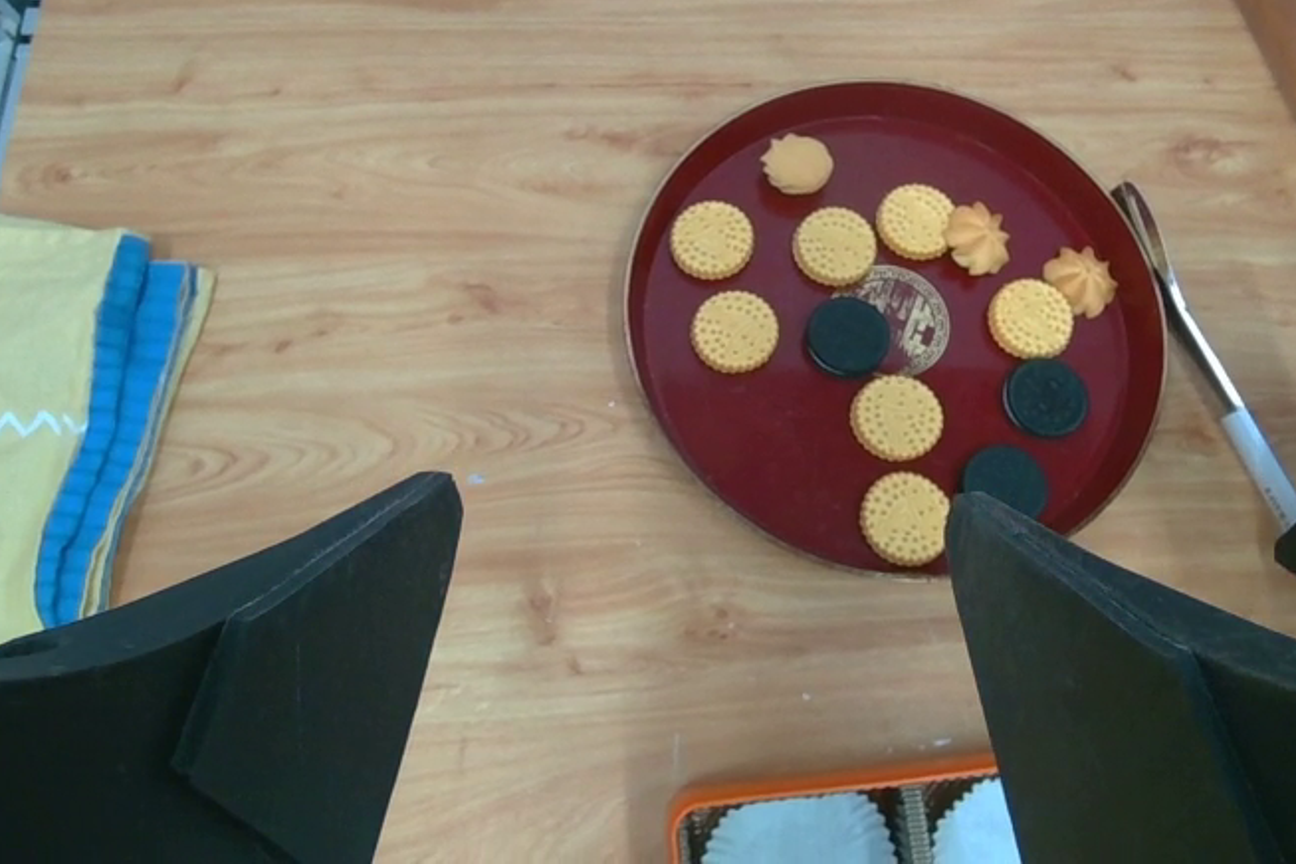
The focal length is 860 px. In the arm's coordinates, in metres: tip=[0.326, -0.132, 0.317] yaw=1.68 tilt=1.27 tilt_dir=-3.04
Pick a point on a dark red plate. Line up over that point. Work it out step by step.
Dark red plate: pixel (754, 427)
Spot straight below the gripper: (675, 664)
Gap right in the image ≈ 0.039 m
Gap up in the image ≈ 0.125 m
Image right, in the arm's axes = (cos(yaw), sin(yaw)) = (cos(1.68), sin(1.68)) = (-0.109, 0.994)
Image up, in the arm's axes = (-sin(yaw), cos(yaw)) = (-0.994, -0.109)
Move = gap right × image right + gap up × image up = 0.039 × (-0.109, 0.994) + 0.125 × (-0.994, -0.109) = (-0.129, 0.025) m
Target = tip + move = (0.326, -0.132) + (-0.129, 0.025) = (0.197, -0.107) m
Length of the move = √((-0.129)² + 0.025²) = 0.131 m
Lined up before the move (within 0.02 m)? 0.131 ≥ 0.02, so no
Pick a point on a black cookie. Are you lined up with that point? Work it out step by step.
Black cookie: pixel (1047, 399)
Spot straight below the gripper: (675, 664)
Gap right in the image ≈ 0.199 m
Gap up in the image ≈ 0.143 m
Image right, in the arm's axes = (cos(yaw), sin(yaw)) = (cos(1.68), sin(1.68)) = (-0.109, 0.994)
Image up, in the arm's axes = (-sin(yaw), cos(yaw)) = (-0.994, -0.109)
Move = gap right × image right + gap up × image up = 0.199 × (-0.109, 0.994) + 0.143 × (-0.994, -0.109) = (-0.164, 0.182) m
Target = tip + move = (0.326, -0.132) + (-0.164, 0.182) = (0.162, 0.050) m
Length of the move = √((-0.164)² + 0.182²) = 0.245 m
Lined up (within 0.02 m)? 0.245 ≥ 0.02, so no
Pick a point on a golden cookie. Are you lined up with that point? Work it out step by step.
Golden cookie: pixel (714, 238)
Spot straight below the gripper: (675, 664)
Gap right in the image ≈ 0.014 m
Gap up in the image ≈ 0.234 m
Image right, in the arm's axes = (cos(yaw), sin(yaw)) = (cos(1.68), sin(1.68)) = (-0.109, 0.994)
Image up, in the arm's axes = (-sin(yaw), cos(yaw)) = (-0.994, -0.109)
Move = gap right × image right + gap up × image up = 0.014 × (-0.109, 0.994) + 0.234 × (-0.994, -0.109) = (-0.234, -0.012) m
Target = tip + move = (0.326, -0.132) + (-0.234, -0.012) = (0.092, -0.144) m
Length of the move = √((-0.234)² + (-0.012)²) = 0.234 m
Lined up (within 0.02 m)? 0.234 ≥ 0.02, so no
